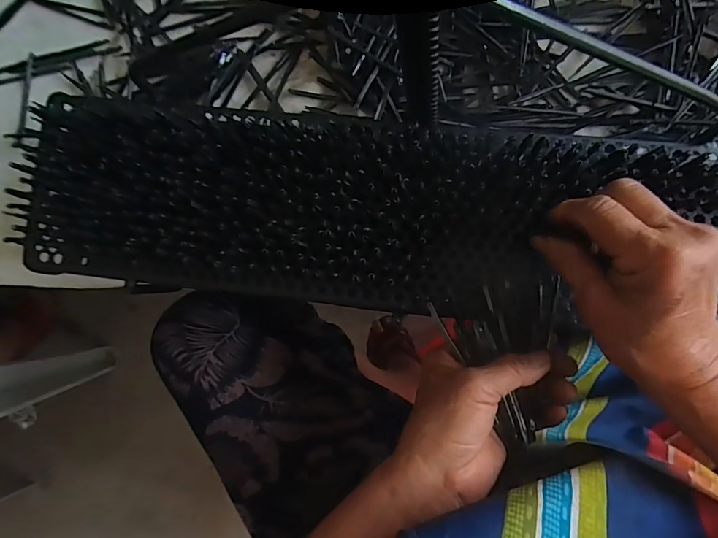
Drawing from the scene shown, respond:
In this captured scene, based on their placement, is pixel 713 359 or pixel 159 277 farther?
pixel 159 277

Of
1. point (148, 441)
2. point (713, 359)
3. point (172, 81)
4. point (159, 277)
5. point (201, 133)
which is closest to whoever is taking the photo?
point (713, 359)

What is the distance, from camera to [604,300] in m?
0.22

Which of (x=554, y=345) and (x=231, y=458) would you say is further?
(x=231, y=458)

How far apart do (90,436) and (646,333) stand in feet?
4.15

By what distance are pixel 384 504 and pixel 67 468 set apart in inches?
47.62

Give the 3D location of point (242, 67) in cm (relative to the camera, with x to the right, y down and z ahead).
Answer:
(-10.9, -19.3, 42.8)

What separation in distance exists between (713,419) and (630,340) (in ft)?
0.20

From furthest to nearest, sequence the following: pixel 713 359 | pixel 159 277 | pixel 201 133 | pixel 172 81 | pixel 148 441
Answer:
pixel 148 441, pixel 172 81, pixel 159 277, pixel 201 133, pixel 713 359

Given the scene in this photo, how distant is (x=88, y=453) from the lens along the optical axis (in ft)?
3.79

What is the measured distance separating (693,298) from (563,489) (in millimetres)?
119

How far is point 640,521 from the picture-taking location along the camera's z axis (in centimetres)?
21.4

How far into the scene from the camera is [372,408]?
0.42 meters

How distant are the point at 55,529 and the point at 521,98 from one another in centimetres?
144.5

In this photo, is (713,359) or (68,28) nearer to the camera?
(713,359)

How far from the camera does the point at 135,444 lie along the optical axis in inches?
43.54

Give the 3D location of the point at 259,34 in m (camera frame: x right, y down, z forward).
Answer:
(-0.093, -0.225, 0.428)

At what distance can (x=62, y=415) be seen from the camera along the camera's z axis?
112.2 centimetres

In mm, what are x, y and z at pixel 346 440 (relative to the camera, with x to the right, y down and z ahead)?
(-9, 154, 396)

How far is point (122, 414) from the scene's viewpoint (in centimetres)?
109.8

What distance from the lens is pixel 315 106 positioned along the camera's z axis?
1.360 ft

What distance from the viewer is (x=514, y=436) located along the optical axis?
0.28 meters

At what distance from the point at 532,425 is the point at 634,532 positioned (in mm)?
79
